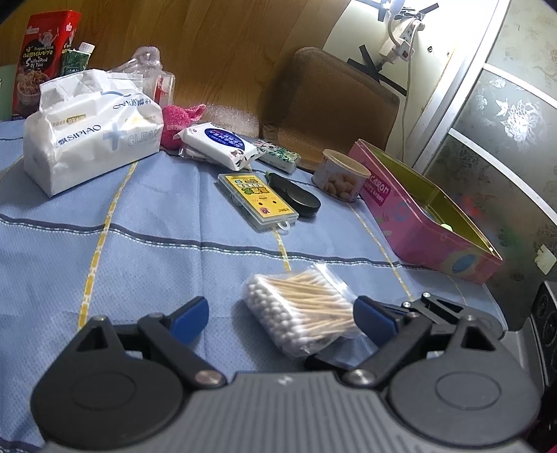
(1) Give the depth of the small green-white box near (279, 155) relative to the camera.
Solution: About 397 mm.
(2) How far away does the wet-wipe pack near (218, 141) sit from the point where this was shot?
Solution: The depth is 318 mm.
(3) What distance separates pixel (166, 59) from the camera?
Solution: I'd estimate 388 mm.
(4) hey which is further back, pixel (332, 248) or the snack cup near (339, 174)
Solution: The snack cup near (339, 174) sits farther back.
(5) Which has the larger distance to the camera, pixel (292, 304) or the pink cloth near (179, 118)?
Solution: The pink cloth near (179, 118), I'd say.
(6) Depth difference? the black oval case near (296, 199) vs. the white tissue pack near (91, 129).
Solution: by 131 mm
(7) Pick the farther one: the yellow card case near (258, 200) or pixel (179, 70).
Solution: That would be pixel (179, 70).
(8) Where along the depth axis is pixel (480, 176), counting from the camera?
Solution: Depth: 588 mm.
